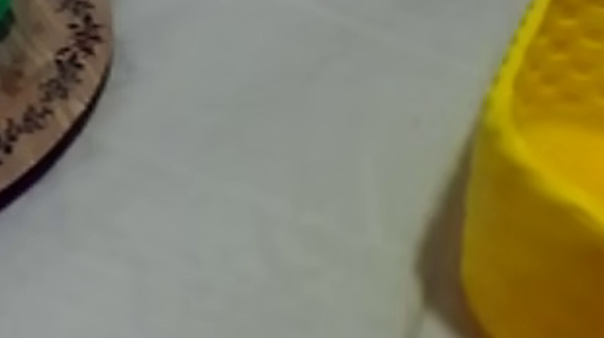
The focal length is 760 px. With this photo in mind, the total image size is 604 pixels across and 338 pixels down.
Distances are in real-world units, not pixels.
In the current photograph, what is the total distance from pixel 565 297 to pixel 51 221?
8.98 inches

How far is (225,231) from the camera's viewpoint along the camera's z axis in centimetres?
35.2

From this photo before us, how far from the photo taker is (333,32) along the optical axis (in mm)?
484

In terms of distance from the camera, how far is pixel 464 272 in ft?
1.064

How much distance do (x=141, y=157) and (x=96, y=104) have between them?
4.9 centimetres

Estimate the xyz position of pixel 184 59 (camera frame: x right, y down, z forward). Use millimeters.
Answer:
(-70, -64, 443)

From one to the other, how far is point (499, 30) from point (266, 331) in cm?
30.5

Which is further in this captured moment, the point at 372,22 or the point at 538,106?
the point at 372,22

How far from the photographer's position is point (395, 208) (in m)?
0.380

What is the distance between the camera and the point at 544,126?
422 millimetres

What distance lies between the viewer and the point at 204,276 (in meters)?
0.332

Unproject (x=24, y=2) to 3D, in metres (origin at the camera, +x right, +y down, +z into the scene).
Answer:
(-0.171, -0.100, 0.431)

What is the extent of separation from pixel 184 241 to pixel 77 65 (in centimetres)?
12.5

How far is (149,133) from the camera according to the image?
392 mm

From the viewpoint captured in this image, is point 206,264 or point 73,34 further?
point 73,34

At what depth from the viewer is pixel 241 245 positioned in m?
0.348

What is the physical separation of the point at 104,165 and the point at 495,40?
284mm

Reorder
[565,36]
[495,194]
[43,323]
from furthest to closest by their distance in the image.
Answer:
[565,36]
[43,323]
[495,194]

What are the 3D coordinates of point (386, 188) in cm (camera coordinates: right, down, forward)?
(4.3, 1.0, 38.9)

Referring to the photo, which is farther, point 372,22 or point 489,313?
point 372,22

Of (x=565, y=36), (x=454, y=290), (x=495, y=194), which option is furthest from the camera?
(x=565, y=36)

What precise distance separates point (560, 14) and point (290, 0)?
190 mm

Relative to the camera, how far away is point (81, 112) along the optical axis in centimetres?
37.5
